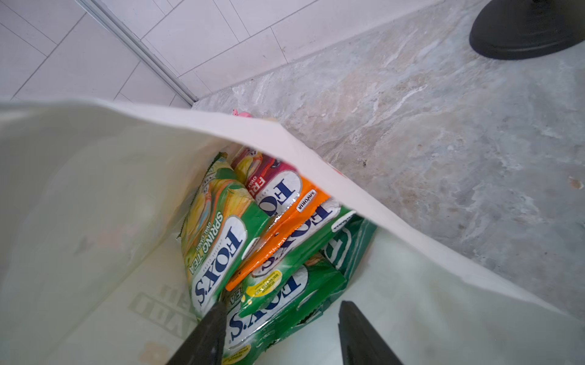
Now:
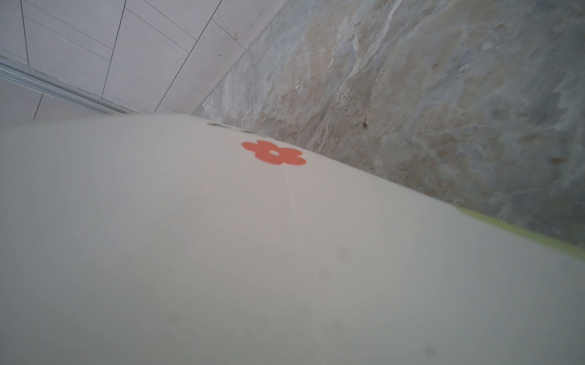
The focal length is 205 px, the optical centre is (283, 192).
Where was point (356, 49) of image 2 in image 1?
[374, 109]
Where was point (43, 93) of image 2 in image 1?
[87, 12]
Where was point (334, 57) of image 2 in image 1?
[358, 106]
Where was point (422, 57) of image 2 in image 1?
[414, 136]
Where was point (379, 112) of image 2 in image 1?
[376, 160]
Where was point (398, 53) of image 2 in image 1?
[400, 126]
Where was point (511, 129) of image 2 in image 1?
[446, 201]
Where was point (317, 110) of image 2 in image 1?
[333, 138]
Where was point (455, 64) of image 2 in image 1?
[430, 150]
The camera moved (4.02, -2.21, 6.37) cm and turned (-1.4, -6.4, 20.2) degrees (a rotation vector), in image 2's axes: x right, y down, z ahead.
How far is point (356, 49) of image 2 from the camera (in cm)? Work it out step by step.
In image 1: (374, 109)
Lens distortion: small, but non-square pixels can throw off triangulation
Depth by eye ≈ 22.9 cm
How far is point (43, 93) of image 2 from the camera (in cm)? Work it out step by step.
In image 1: (87, 12)
Lens distortion: small, but non-square pixels can throw off triangulation
Depth by eye ≈ 51.5 cm
